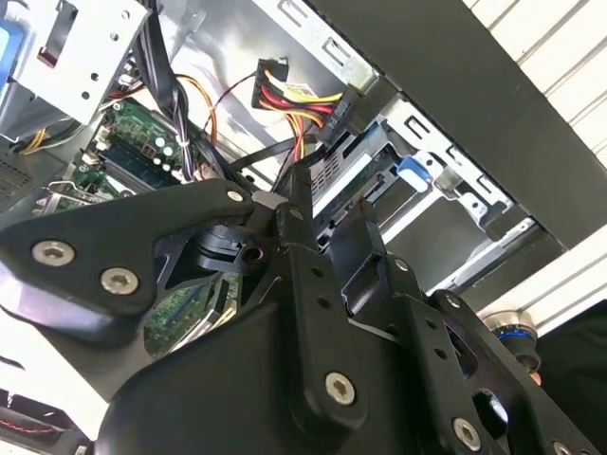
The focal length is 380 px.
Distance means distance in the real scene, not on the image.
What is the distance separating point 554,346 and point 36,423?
800 mm

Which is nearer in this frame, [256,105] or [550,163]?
[550,163]

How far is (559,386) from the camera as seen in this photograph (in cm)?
68.9

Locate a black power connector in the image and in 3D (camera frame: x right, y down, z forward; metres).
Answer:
[333,115], at (0.012, -0.043, 0.148)

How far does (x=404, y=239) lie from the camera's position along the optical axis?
30.4 centimetres

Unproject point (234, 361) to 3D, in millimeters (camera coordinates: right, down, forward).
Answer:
(-12, 24, 66)

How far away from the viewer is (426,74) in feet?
0.484

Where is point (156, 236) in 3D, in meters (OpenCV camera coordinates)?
(-0.031, 0.002, 0.081)

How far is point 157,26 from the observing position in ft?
0.599

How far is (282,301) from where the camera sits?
0.274 feet

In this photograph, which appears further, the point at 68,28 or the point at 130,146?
the point at 130,146

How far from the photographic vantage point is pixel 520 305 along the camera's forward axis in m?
0.443

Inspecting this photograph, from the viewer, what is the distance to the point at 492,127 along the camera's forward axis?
0.158m

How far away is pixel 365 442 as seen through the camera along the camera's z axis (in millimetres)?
63

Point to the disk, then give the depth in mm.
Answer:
(353, 162), 201 mm

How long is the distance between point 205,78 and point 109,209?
0.872 feet

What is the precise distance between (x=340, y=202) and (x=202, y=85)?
184 millimetres

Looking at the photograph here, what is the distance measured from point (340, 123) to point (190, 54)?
0.213 m

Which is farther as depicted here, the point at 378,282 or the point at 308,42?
the point at 308,42
